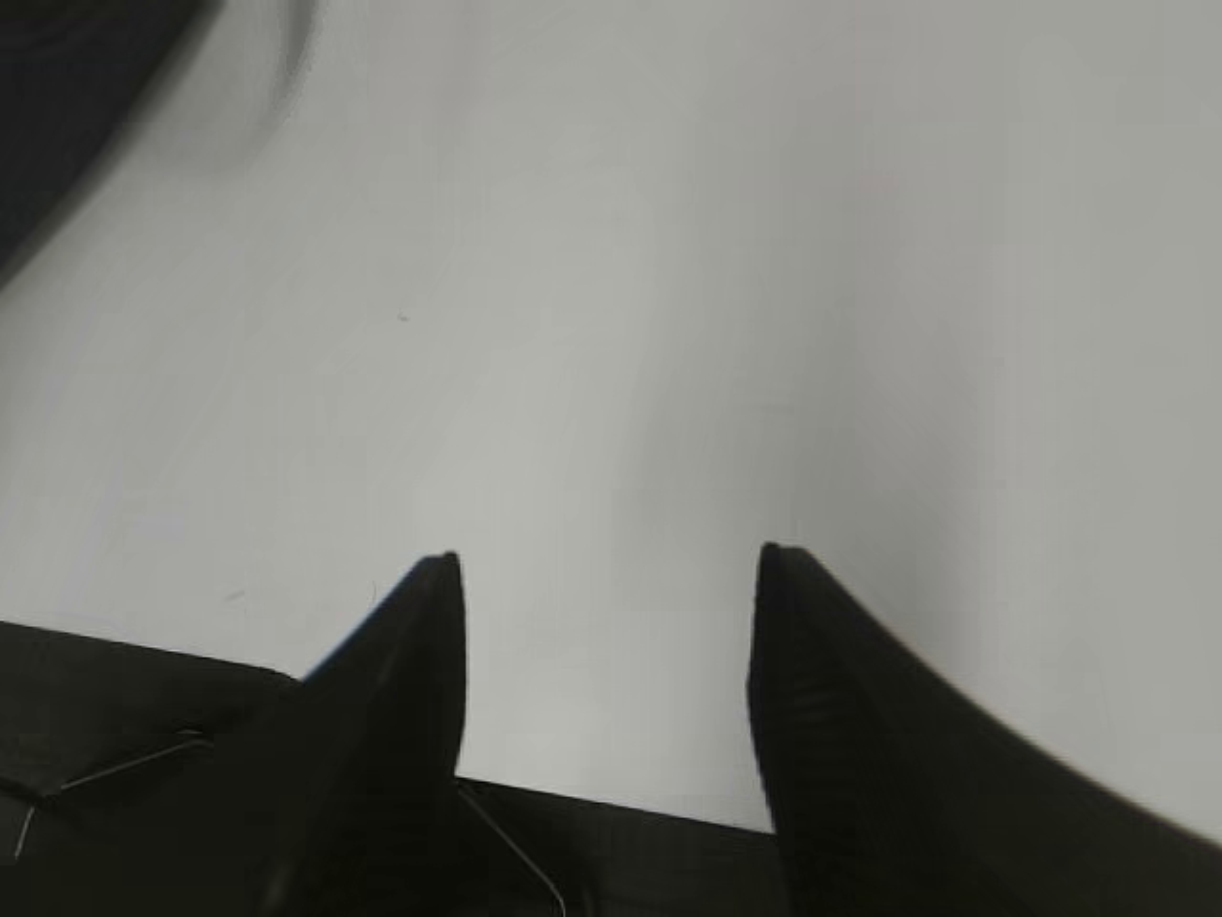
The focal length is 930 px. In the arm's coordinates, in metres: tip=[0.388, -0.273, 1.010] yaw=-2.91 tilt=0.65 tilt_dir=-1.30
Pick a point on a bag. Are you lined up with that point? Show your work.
Bag: pixel (77, 98)
Going straight down, the gripper lands at: (614, 630)
Error right in the image: about -0.208 m
Error up in the image: about 0.207 m
Image right, in the arm's axes = (cos(yaw), sin(yaw)) = (cos(-2.91), sin(-2.91)) = (-0.973, -0.230)
Image up, in the arm's axes = (-sin(yaw), cos(yaw)) = (0.230, -0.973)
Move = error right * image right + error up * image up = -0.208 * (-0.973, -0.230) + 0.207 * (0.230, -0.973) = (0.250, -0.154) m
Goal = tip + move = (0.388, -0.273) + (0.250, -0.154) = (0.638, -0.427) m
Distance to move = sqrt(0.250^2 + (-0.154)^2) = 0.294 m
Lined up (within 0.02 m)? 0.294 >= 0.02, so no
